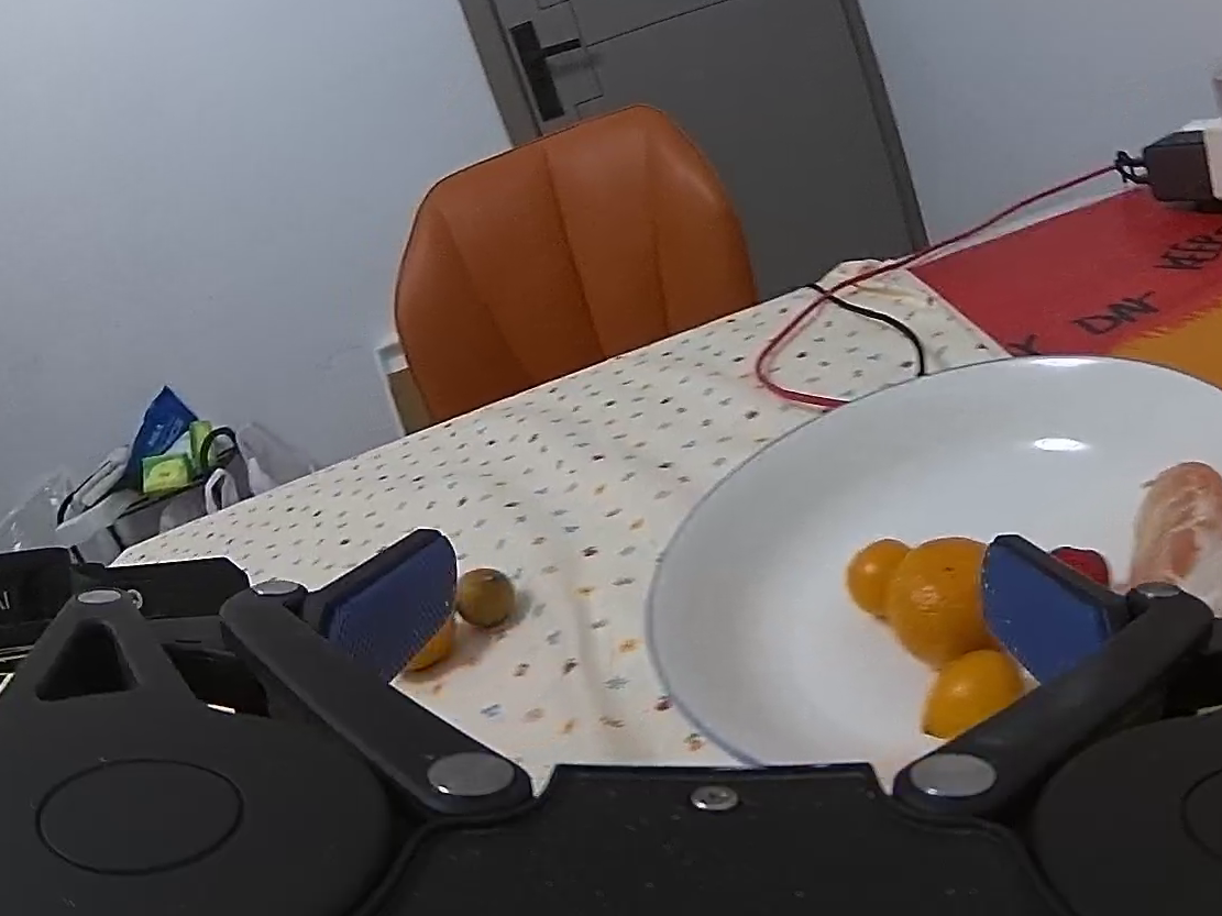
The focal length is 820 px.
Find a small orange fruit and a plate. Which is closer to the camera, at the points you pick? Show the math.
Small orange fruit: pixel (870, 571), depth ~ 25.8 cm
Plate: pixel (1042, 448), depth ~ 29.7 cm
Compare the depths: 25.8 < 29.7
Answer: small orange fruit
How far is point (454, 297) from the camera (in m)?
1.060
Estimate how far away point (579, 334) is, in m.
1.114
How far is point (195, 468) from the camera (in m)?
1.768
